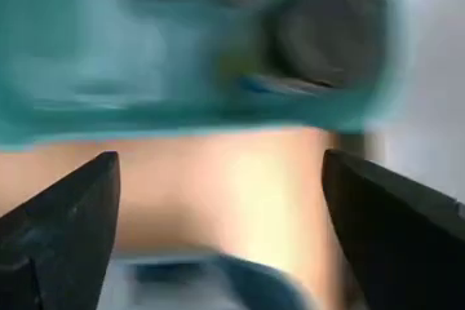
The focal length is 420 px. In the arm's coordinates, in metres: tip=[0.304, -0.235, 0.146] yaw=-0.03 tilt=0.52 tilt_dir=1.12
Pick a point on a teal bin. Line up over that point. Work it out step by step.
Teal bin: at (70, 58)
Where the gripper would land: (136, 160)
Offset right in the image: about -0.040 m
Offset up in the image: about 0.058 m
Image right, in the arm's axes = (cos(yaw), sin(yaw)) = (cos(-0.03), sin(-0.03)) = (1.000, -0.030)
Image up, in the arm's axes = (-sin(yaw), cos(yaw)) = (0.030, 1.000)
Move = offset right * image right + offset up * image up = -0.040 * (1.000, -0.030) + 0.058 * (0.030, 1.000) = (-0.038, 0.059) m
Goal = tip + move = (0.304, -0.235) + (-0.038, 0.059) = (0.266, -0.176) m
Distance to move = sqrt((-0.038)^2 + 0.059^2) = 0.070 m
Lined up to begin with (within 0.02 m)? 0.070 >= 0.02, so no
